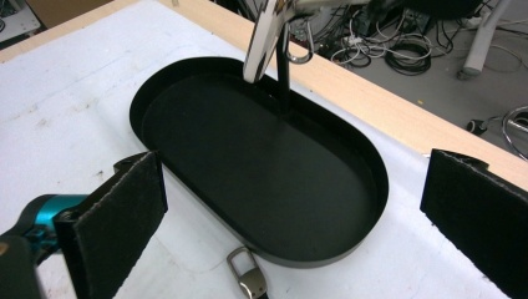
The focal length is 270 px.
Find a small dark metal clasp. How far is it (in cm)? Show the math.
Location: (252, 280)
Edge pixels: (238, 278), (258, 267)
Size in pixels = √((258 - 238)² + (278 - 267)²) = 23 px
Real size ≈ 1.8 cm
Distance = focal length × real size / size in pixels = 270 × 1.8 / 23 = 21.1 cm
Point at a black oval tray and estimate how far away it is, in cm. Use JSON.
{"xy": [284, 173], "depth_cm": 27.7}
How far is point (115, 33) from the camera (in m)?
0.448
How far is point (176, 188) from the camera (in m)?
0.275
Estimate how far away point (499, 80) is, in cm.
123.6
